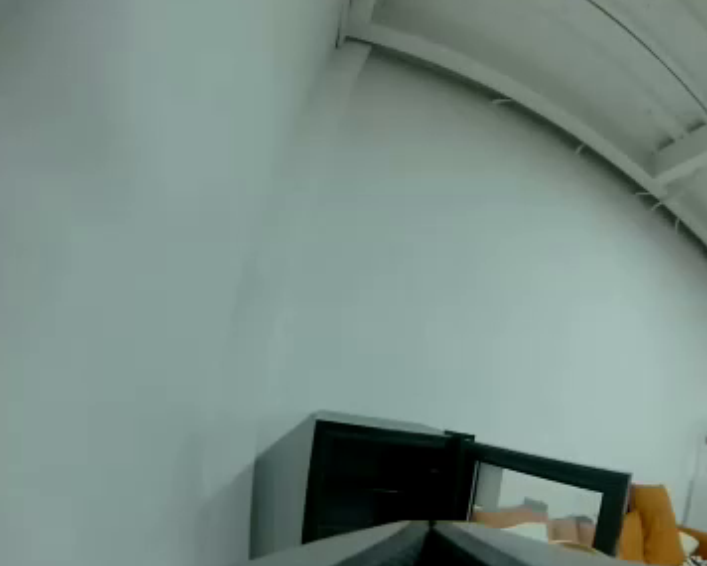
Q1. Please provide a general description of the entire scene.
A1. The photo looks upward at a large, plain pale wall that meets a white ceiling with beams. Near the bottom, a grey cabinet-like appliance with a dark interior stands with its black-framed door open. Orange cushions or similar soft furnishings are visible in the lower right, and part of the gripper appears at the bottom edge.

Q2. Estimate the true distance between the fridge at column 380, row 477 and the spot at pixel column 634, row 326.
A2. I get 1684 mm.

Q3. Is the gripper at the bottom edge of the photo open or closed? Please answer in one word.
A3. Closed

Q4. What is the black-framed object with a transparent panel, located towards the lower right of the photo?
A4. It is the open door of the grey, box-shaped appliance beside it.

